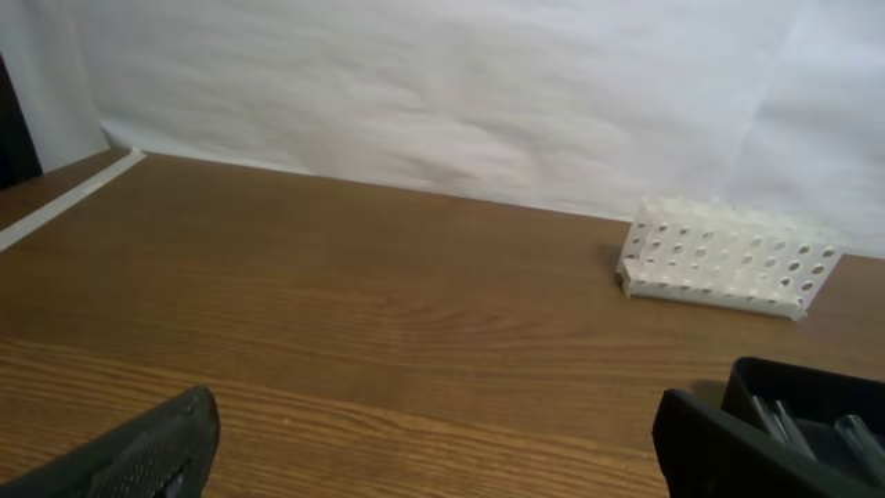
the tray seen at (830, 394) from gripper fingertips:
371 millimetres.
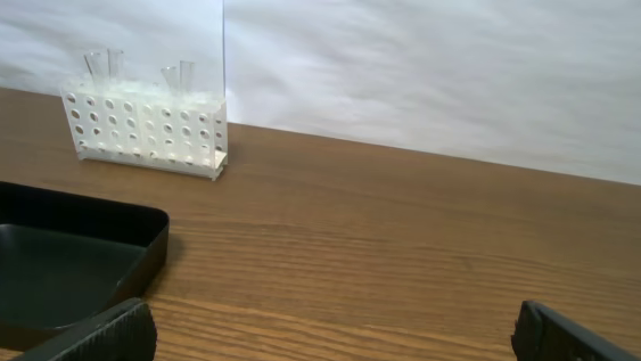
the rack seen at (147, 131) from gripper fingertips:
430 millimetres.
